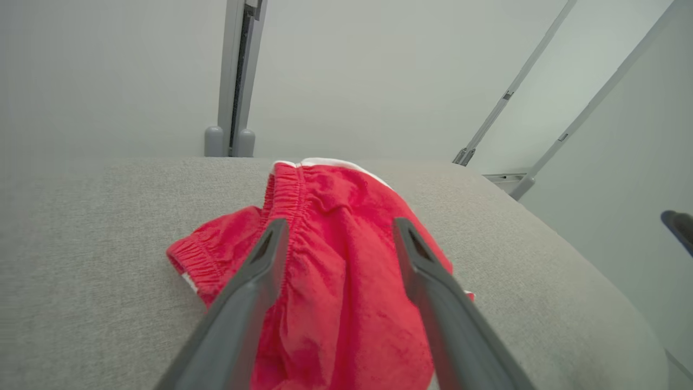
Operator: depth of pixel (58, 271)
Answer in millimetres. No need to be exact. Use a full sentence.
Robot: As far as I can tell, pixel (58, 271) is 160 millimetres from the camera.
Operator: Give the depth of pixel (510, 140) relative to the camera. Answer in millimetres. No need to be exact. Use a full sentence.
Robot: Measured from the camera, pixel (510, 140) is 1256 millimetres away.
Operator: What depth does the camera see pixel (522, 104) at? Answer in millimetres. No need to be exact. Use a full sentence.
Robot: The camera sees pixel (522, 104) at a depth of 1097 millimetres.
Operator: Please compute the straight-line distance between pixel (522, 104) and pixel (96, 41). Answer in millimetres. No need to be exact. Use a full sentence.
Robot: The distance from pixel (522, 104) to pixel (96, 41) is 1349 millimetres.
Operator: In this image, which is closer: pixel (584, 282) or pixel (494, 205)? Use a full sentence.
Robot: Of pixel (584, 282) and pixel (494, 205), the camera is closer to pixel (584, 282).
